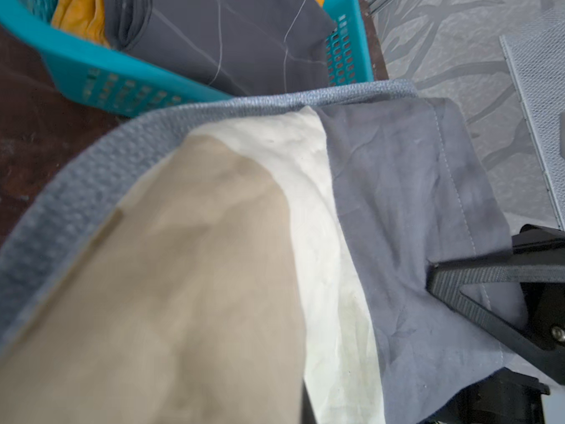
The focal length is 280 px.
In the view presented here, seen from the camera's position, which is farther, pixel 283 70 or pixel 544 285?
pixel 283 70

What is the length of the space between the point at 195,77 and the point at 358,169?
147mm

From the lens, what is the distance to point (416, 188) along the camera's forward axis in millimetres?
171

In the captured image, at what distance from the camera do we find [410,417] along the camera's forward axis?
15.1 cm

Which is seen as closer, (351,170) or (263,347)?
(263,347)

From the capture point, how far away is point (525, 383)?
0.373 m

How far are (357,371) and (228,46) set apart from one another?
257mm

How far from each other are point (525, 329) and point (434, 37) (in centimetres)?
71.7

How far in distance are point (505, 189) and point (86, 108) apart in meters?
0.755

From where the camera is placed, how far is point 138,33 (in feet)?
0.607

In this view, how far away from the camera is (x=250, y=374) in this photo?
6.7 cm

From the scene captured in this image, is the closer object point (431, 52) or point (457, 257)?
point (457, 257)

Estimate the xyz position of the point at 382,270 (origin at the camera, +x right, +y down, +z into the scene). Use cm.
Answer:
(5.3, 2.9, 15.6)

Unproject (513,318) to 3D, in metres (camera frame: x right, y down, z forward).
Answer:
(0.129, 0.056, 0.168)

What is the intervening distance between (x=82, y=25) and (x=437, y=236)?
27.3 cm

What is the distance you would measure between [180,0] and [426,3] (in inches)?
27.50

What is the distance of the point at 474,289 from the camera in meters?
0.164

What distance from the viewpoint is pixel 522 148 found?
60.0 centimetres

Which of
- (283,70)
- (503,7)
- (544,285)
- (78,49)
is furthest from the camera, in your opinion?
(503,7)

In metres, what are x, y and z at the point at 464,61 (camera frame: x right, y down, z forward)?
(0.404, -0.317, 0.648)

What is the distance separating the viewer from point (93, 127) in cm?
22.7

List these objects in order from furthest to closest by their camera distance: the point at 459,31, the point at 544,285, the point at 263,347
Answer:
1. the point at 459,31
2. the point at 544,285
3. the point at 263,347

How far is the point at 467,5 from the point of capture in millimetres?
631
